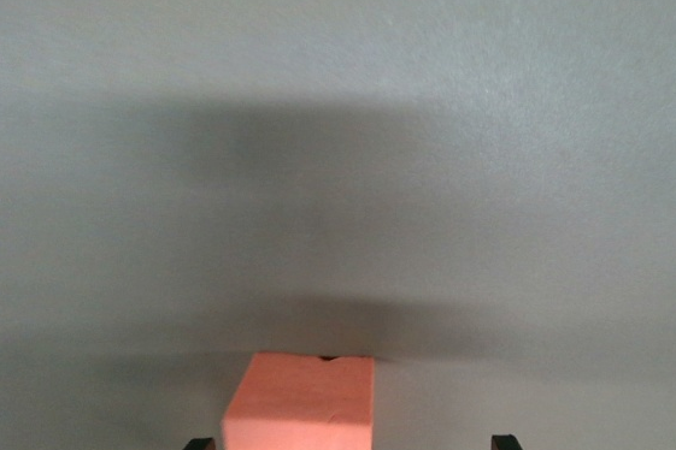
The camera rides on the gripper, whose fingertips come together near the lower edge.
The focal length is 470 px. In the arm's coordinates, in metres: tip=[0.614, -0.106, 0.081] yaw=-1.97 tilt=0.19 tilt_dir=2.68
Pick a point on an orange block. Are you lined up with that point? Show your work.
Orange block: at (299, 416)
Spot straight below the gripper: (365, 340)
Gap right in the image ≈ -0.026 m
Gap up in the image ≈ -0.010 m
Image right, in the arm's axes = (cos(yaw), sin(yaw)) = (cos(-1.97), sin(-1.97)) = (-0.389, -0.921)
Image up, in the arm's axes = (-sin(yaw), cos(yaw)) = (0.921, -0.389)
Move = gap right × image right + gap up × image up = -0.026 × (-0.389, -0.921) + (-0.010) × (0.921, -0.389) = (0.001, 0.028) m
New position = tip + move = (0.614, -0.106) + (0.001, 0.028) = (0.615, -0.078) m
Length of the move = √(0.001² + 0.028²) = 0.028 m
Lined up (within 0.02 m)? 0.028 ≥ 0.02, so no
